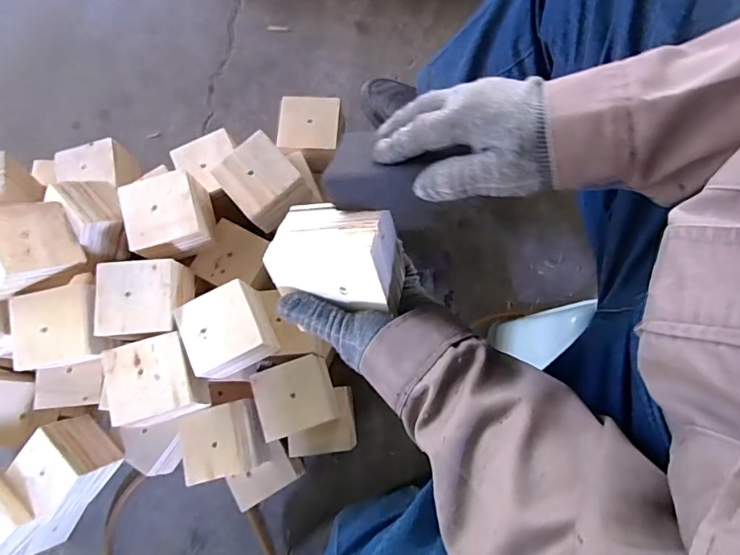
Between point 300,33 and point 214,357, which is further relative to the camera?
point 300,33

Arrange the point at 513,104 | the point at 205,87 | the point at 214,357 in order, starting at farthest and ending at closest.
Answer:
the point at 205,87, the point at 214,357, the point at 513,104

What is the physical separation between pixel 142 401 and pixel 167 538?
1.009ft

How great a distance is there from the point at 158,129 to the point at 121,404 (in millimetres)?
567

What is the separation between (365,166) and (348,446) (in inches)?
18.45

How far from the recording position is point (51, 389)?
69.6 cm

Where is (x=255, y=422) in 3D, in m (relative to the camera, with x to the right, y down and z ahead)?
(-0.155, 0.199, 0.664)

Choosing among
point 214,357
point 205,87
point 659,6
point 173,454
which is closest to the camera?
point 659,6

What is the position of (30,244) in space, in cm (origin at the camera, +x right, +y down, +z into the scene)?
(-42.0, -4.1, 61.4)

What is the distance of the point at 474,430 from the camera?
32.7cm

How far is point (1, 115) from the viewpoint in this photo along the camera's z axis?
3.140 feet

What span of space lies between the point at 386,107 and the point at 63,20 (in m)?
0.718

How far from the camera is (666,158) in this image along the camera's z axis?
0.984ft

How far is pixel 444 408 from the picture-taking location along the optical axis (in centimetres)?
35.0

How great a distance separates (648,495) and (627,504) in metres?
0.020

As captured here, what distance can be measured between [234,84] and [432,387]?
0.789 meters

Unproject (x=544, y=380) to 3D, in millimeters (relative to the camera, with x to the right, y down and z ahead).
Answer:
(130, 77, 349)

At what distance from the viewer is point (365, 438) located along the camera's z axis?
2.425 feet

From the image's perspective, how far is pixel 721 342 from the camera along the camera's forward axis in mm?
203

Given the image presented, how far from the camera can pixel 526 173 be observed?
12.43 inches

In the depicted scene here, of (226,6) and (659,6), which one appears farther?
(226,6)

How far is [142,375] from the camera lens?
0.601 m
